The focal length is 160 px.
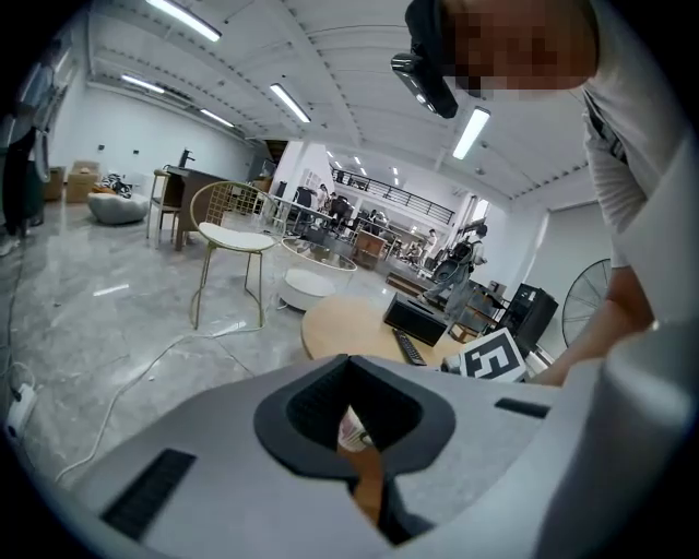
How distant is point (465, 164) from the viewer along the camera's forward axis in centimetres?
254.9

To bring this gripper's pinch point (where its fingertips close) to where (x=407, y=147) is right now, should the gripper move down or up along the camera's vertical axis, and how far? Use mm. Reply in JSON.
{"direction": "up", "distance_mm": 2888}

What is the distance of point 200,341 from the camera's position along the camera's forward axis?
60.2 cm

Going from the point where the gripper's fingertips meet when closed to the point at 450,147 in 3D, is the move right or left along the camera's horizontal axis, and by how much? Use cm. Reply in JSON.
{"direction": "right", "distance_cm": 190.9}

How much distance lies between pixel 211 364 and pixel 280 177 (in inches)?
212.40

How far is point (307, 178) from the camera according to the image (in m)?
5.27

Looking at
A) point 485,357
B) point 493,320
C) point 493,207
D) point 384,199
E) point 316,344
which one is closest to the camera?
point 485,357

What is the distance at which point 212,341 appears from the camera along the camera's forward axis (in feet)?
2.11

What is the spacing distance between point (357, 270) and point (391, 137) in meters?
3.01

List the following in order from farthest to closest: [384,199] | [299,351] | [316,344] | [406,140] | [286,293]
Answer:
[384,199]
[406,140]
[286,293]
[299,351]
[316,344]

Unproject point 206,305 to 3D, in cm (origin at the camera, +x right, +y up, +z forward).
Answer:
(-87.4, -19.3, 82.3)

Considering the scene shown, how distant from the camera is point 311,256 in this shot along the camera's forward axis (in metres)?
1.49

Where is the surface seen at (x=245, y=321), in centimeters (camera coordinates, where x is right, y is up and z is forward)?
(-61.9, -28.6, 87.3)

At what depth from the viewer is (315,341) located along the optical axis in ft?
1.15

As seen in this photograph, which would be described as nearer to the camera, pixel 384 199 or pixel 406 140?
pixel 406 140

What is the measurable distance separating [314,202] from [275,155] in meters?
2.89

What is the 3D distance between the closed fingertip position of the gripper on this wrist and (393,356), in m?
0.35

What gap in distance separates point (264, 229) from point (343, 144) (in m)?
2.89

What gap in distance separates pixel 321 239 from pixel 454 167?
3.65 meters

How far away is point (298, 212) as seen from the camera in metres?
4.20

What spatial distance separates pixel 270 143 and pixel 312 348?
7.01m

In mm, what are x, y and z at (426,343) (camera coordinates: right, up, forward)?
(277, -247, 528)

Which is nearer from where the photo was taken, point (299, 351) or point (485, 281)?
point (299, 351)

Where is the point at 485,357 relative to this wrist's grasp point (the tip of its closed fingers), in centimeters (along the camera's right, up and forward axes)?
(14.1, -3.8, 2.7)

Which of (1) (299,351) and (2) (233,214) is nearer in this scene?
(1) (299,351)

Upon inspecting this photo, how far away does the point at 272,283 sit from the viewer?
56.68 inches

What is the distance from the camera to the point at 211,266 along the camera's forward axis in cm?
121.3
